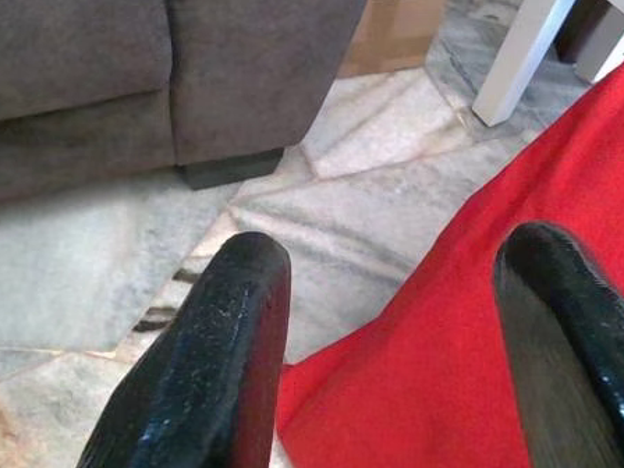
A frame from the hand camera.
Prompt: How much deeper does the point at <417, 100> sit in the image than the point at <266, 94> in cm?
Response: 31.1

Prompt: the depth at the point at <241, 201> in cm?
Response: 80.8

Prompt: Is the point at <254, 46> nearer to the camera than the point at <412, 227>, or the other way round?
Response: point at <254, 46>

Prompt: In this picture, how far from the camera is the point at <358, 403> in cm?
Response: 51.1

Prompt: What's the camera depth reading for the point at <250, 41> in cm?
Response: 57.6

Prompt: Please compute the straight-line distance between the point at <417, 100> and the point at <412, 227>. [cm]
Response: 26.8

